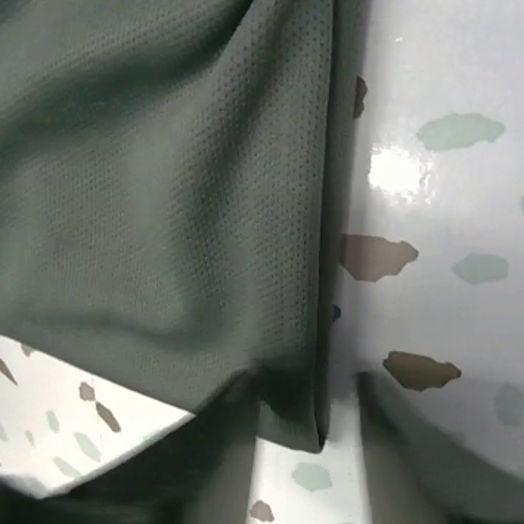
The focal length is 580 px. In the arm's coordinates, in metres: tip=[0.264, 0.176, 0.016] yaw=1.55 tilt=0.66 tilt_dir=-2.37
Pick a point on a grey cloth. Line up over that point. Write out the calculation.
Grey cloth: pixel (89, 140)
Where the gripper would land: (308, 382)
Offset right in the picture ≈ -0.068 m
Offset up in the picture ≈ 0.056 m
Picture right, in the arm's axes = (cos(yaw), sin(yaw)) = (cos(1.55), sin(1.55)) = (0.021, 1.000)
Picture up, in the arm's axes = (-sin(yaw), cos(yaw)) = (-1.000, 0.021)
Move = offset right · picture right + offset up · picture up = -0.068 · (0.021, 1.000) + 0.056 · (-1.000, 0.021) = (-0.057, -0.067) m
Goal = tip + move = (0.264, 0.176) + (-0.057, -0.067) = (0.207, 0.109) m
Length of the move = √((-0.057)² + (-0.067)²) = 0.088 m
Lined up before moving (within 0.02 m)? 0.088 ≥ 0.02, so no
